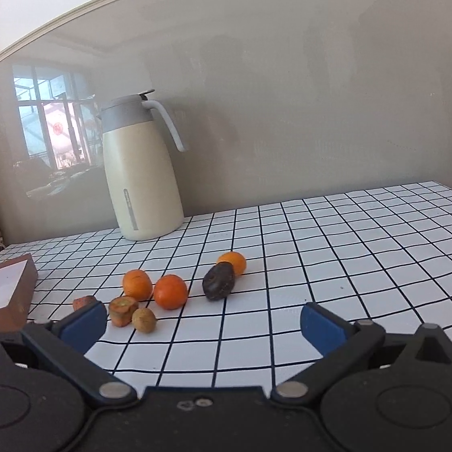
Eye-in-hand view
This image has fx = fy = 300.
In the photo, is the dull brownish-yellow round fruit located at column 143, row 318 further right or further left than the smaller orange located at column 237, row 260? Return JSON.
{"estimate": "left"}
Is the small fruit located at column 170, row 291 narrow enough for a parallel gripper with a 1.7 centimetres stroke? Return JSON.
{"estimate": false}
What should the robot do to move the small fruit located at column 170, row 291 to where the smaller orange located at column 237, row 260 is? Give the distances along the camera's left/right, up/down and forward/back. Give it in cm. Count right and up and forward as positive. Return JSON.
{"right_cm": 7.5, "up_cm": 3.0, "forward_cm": 3.6}
